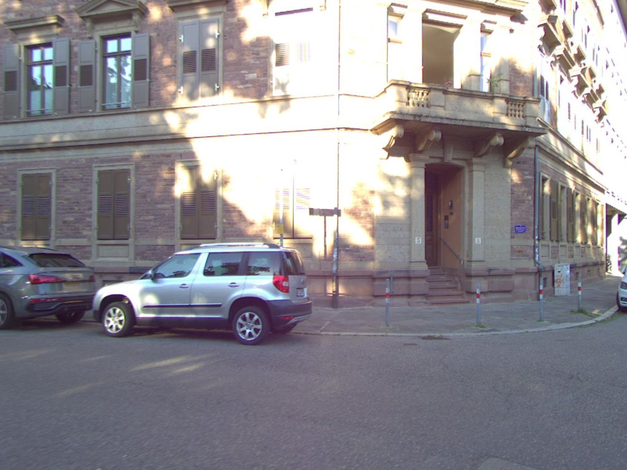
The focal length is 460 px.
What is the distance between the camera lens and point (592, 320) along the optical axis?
1060 centimetres

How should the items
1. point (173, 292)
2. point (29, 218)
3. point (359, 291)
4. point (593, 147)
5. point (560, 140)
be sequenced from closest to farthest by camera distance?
point (173, 292) → point (359, 291) → point (29, 218) → point (560, 140) → point (593, 147)

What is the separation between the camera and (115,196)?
1375 cm

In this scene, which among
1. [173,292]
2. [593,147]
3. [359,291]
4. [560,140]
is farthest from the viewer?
[593,147]

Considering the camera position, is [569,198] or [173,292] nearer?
[173,292]

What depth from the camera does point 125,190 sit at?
13.7 m

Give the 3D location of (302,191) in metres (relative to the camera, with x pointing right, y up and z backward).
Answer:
(-0.29, 1.11, -12.41)

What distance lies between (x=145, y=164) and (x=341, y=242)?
20.4 ft

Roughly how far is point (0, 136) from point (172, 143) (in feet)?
20.4

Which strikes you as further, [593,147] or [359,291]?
[593,147]

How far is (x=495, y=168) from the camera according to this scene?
44.7 ft

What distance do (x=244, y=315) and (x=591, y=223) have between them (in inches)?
793

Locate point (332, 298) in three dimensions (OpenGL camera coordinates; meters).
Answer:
(0.48, -1.60, -12.17)

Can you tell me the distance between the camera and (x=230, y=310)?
7758 mm

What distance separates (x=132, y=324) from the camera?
26.7ft

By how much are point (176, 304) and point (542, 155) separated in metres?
12.2

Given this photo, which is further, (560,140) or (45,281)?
(560,140)

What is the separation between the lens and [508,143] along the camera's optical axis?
44.8 feet

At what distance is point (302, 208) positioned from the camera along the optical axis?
1245 centimetres

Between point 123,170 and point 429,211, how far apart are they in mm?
9727

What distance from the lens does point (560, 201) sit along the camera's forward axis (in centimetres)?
1646

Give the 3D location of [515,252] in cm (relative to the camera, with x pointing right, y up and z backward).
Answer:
(603, -50, -1394)

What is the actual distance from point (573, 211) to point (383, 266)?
986 centimetres
